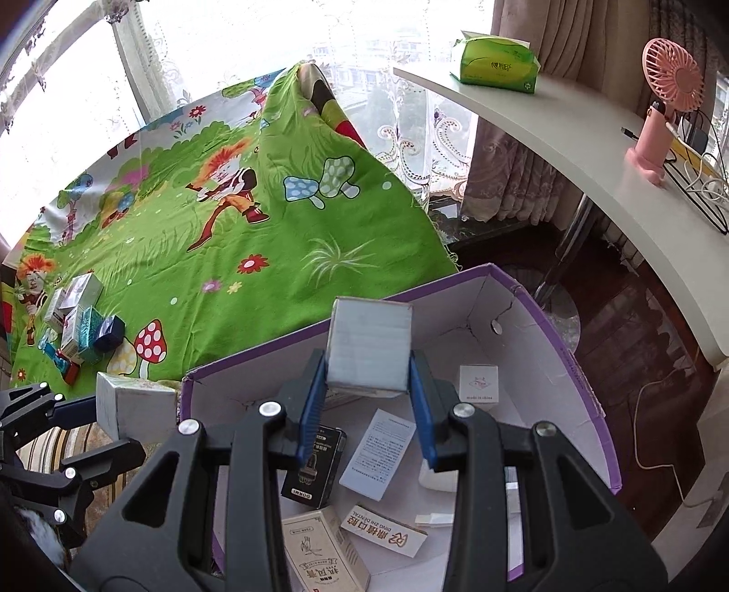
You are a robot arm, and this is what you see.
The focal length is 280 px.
Hey, how wide's the white-grey ribbed cardboard box at (369, 349)?
A: 7 cm
B: 3 cm
Answer: B
How distant is the white-grey ribbed cardboard box at (369, 349) from the green cartoon cloth at (205, 237)?
A: 30 cm
B: 21 cm
C: 14 cm
Answer: A
How far is the green cartoon cloth at (205, 237) from me, looking through this camera?
A: 16 cm
B: 32 cm
Answer: B
what depth is the white-grey ribbed cardboard box at (369, 349) at
A: 61 cm
B: 11 cm
C: 35 cm
D: 20 cm
Answer: B
